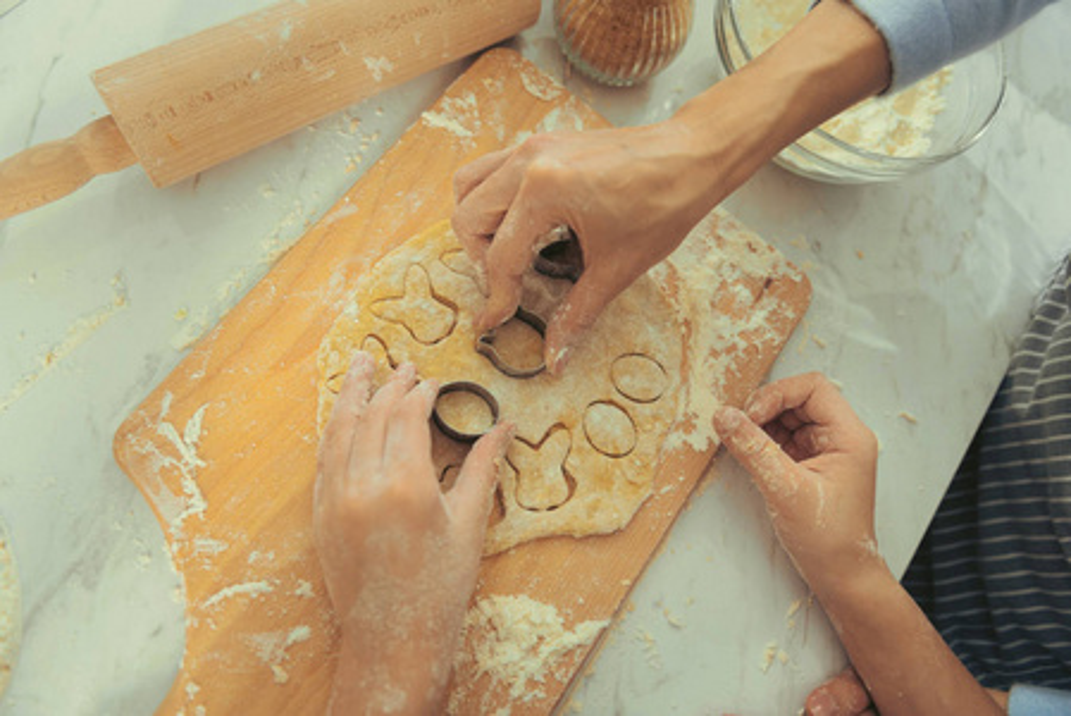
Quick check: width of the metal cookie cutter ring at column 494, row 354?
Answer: approx. 45 millimeters
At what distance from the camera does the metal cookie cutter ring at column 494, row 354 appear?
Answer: approx. 747 millimeters
